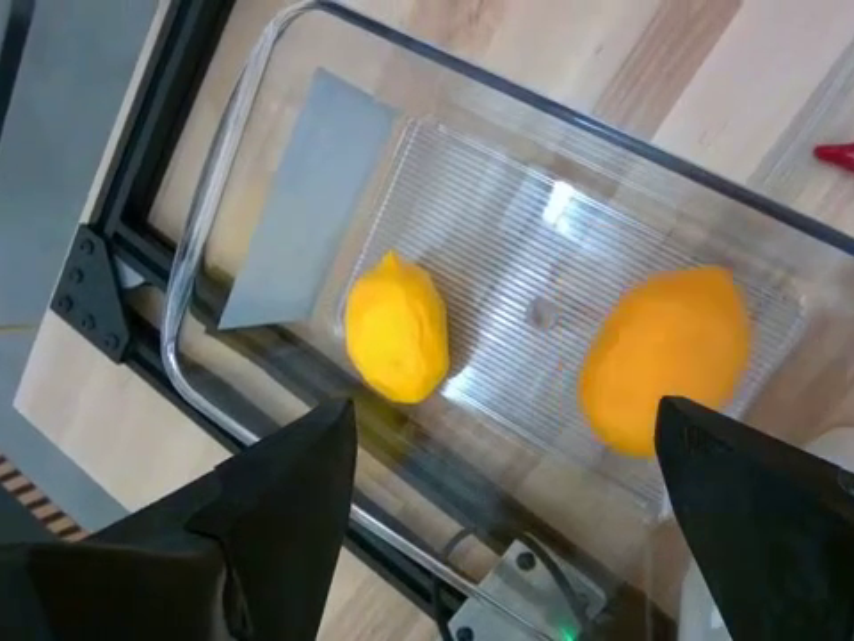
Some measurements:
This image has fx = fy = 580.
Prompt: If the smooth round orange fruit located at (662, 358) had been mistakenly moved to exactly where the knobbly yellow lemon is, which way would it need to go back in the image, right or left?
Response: Right

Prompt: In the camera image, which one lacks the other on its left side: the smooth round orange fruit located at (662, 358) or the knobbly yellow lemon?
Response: The knobbly yellow lemon

